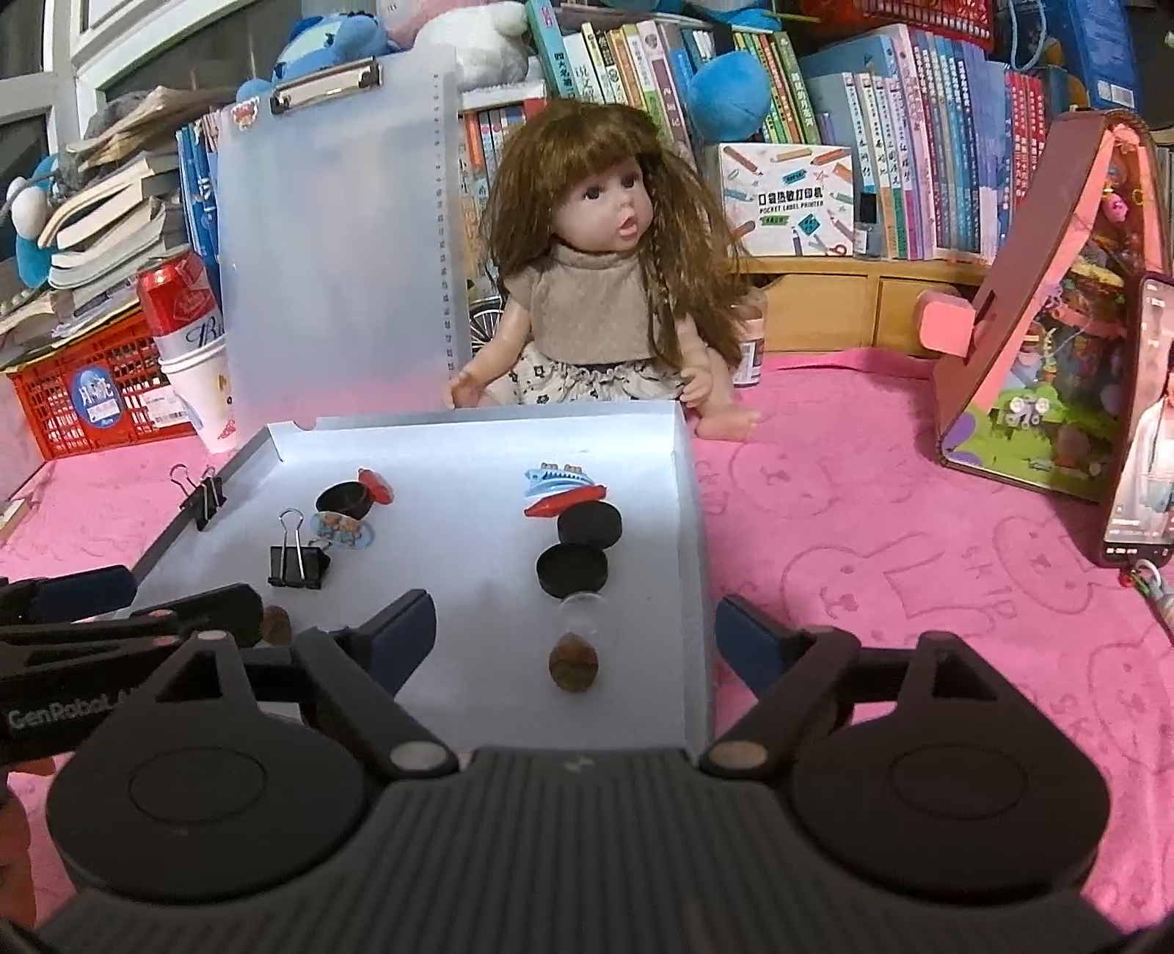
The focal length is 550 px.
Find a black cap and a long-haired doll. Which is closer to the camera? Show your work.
Black cap: pixel (569, 568), depth ≈ 25.4 cm
Long-haired doll: pixel (609, 243), depth ≈ 32.5 cm
Depths: 25.4 < 32.5
Answer: black cap
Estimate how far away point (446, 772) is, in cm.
5.4
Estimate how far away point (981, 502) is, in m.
0.27
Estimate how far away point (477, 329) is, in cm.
38.4
